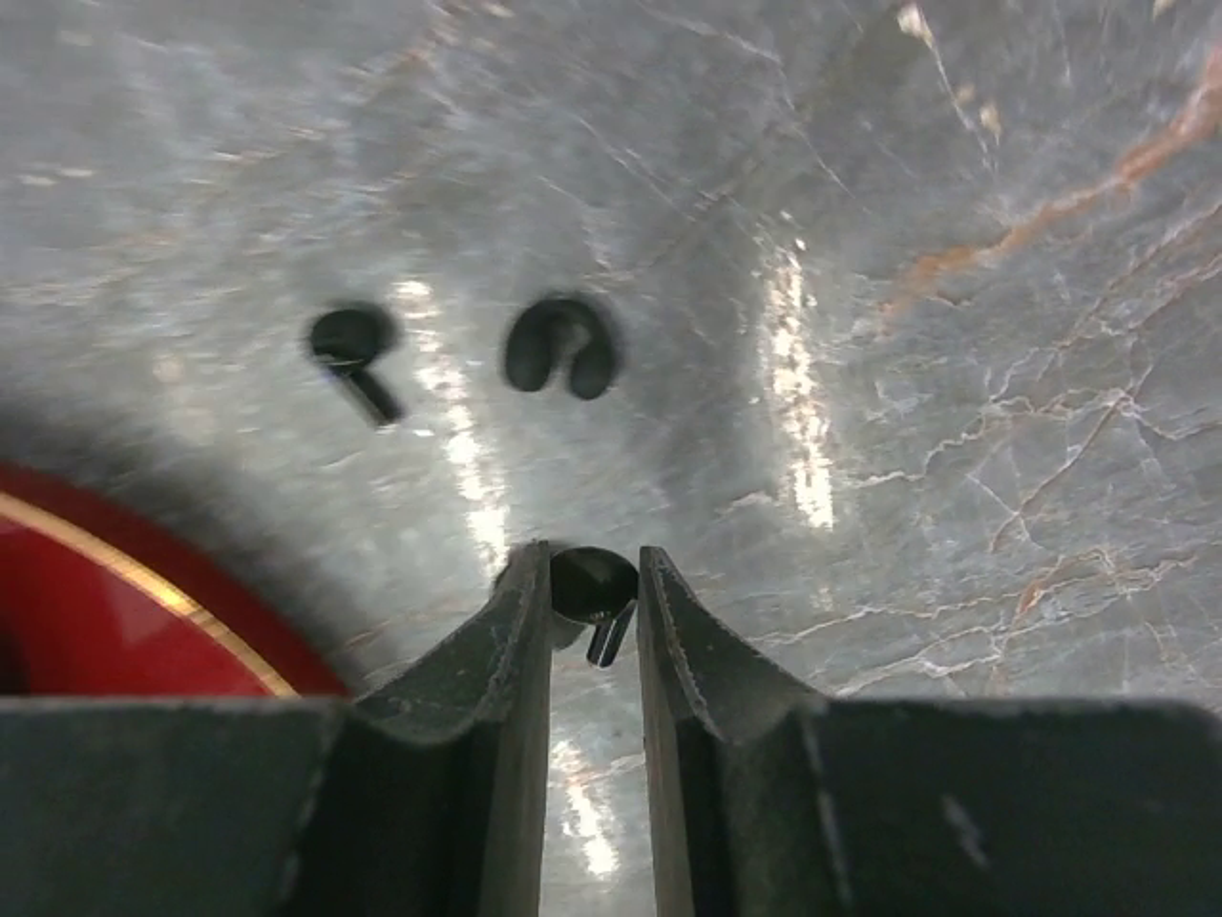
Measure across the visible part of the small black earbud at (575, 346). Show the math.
Physical size ≈ 2.5 cm
Opposite edges: (508, 338), (616, 351)
Apparent size = √((616 - 508)² + (351 - 338)²) = 109 px
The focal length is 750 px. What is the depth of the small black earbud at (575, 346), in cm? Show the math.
Distance = focal length · physical size / apparent size = 750 · 2.5 / 109 = 17.2 cm
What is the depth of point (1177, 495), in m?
0.176
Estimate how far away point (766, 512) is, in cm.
18.9
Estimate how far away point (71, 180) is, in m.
0.178
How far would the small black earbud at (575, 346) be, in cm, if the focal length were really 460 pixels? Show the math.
Distance = focal length · physical size / apparent size = 460 · 2.5 / 109 = 10.6 cm
